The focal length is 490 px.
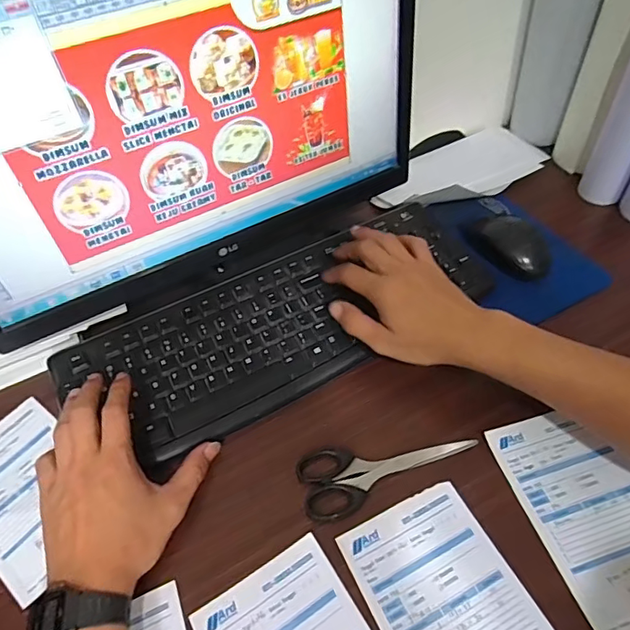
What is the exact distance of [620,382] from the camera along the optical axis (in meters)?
0.367

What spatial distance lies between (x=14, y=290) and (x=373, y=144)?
1.169ft

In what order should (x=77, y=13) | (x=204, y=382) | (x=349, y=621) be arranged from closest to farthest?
(x=77, y=13)
(x=349, y=621)
(x=204, y=382)

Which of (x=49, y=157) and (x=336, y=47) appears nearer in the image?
(x=49, y=157)

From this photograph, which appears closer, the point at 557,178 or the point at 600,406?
the point at 600,406

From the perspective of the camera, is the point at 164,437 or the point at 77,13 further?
the point at 164,437

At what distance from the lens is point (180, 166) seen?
1.350ft

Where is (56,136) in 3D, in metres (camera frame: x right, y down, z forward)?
(-0.183, -0.127, 0.350)

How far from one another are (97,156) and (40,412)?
0.257m

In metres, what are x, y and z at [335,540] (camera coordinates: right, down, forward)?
(0.016, 0.174, 0.382)

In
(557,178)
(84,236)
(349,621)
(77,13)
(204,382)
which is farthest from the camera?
(557,178)

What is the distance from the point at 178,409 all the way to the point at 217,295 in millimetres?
129

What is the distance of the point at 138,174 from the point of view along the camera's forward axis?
39.7 centimetres

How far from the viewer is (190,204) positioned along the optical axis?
1.431 ft

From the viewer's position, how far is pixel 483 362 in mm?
412

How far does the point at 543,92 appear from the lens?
66.7cm

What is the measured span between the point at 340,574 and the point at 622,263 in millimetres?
470

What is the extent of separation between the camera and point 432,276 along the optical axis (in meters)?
0.453

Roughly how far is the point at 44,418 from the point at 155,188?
24.8 centimetres

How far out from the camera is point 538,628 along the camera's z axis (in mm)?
339

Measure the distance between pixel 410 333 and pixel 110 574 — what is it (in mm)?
294

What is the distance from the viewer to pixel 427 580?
0.362m

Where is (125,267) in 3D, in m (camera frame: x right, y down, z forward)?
(-0.170, -0.043, 0.443)
